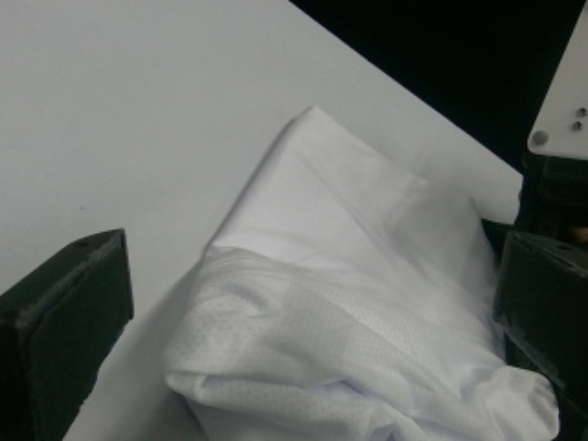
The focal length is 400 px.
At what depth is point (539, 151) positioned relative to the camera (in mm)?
189

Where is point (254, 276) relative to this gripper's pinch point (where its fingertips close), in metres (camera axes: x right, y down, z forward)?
(-0.020, 0.013, 0.034)

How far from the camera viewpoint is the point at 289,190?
0.240 m

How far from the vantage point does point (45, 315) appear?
2.33 inches

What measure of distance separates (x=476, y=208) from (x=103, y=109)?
0.296m

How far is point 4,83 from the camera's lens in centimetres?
18.3

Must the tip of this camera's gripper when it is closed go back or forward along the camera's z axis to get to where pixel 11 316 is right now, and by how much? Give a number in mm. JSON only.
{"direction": "back", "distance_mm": 59}

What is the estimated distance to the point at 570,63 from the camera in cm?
18.8

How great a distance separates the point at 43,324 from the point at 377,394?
0.119 meters

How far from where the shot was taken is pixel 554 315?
0.254ft

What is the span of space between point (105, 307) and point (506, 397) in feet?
0.595

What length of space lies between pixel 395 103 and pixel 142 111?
0.275 metres

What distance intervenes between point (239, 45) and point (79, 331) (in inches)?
12.11

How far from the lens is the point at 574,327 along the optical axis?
0.240 ft

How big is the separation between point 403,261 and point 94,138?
18.7 centimetres

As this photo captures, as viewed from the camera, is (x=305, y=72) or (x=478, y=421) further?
(x=305, y=72)

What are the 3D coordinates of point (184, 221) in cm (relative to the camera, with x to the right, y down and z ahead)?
(-5.2, 0.0, 18.7)

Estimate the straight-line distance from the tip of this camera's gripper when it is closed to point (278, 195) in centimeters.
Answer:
12.0

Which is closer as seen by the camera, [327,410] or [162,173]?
[327,410]

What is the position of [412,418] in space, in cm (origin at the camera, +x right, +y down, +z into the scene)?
(4.6, 7.7, 15.7)

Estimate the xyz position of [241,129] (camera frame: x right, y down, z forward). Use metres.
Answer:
(-0.034, -0.059, 0.256)

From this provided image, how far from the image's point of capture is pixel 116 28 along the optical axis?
25.9 cm

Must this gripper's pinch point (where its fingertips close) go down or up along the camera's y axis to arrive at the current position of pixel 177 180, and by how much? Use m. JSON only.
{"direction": "up", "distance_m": 0.028}

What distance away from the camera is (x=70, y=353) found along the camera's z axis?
0.220 ft

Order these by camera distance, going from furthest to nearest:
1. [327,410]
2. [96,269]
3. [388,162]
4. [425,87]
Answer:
[425,87] → [388,162] → [327,410] → [96,269]

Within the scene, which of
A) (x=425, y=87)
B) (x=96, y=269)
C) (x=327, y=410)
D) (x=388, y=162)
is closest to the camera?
(x=96, y=269)

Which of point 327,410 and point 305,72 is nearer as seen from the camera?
point 327,410
